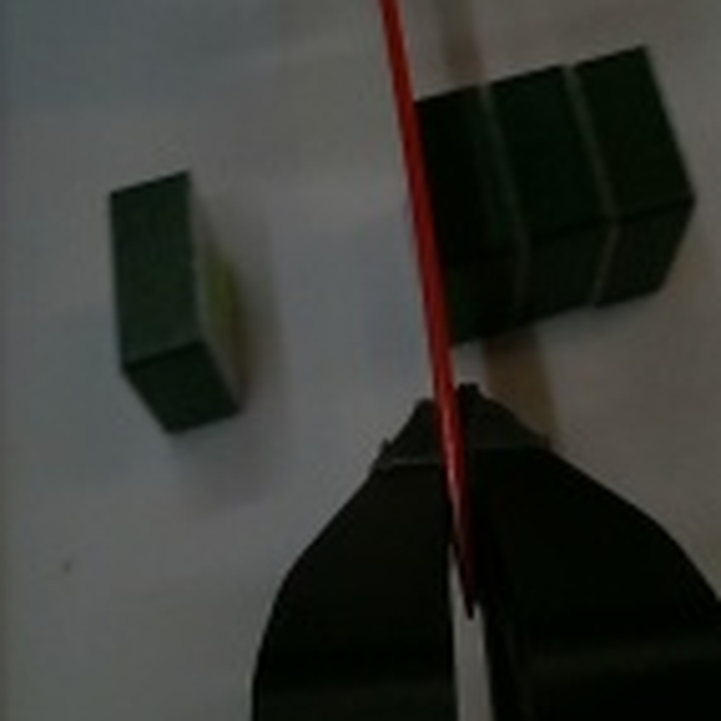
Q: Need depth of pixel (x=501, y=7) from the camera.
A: Looks like 21.8 cm.
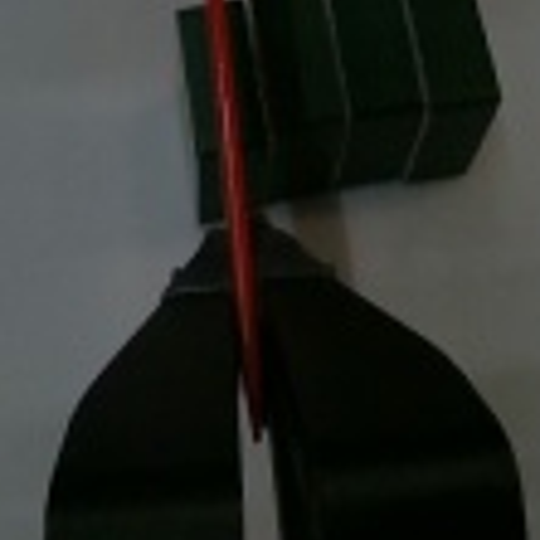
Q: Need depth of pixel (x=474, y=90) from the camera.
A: Looks like 18.7 cm.
